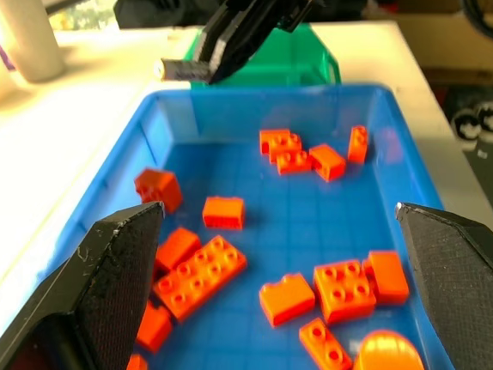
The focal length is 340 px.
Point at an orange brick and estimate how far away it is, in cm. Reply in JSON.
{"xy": [287, 300], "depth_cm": 20.4}
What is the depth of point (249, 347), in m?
0.199
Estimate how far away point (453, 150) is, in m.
0.322
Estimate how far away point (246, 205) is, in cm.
27.9
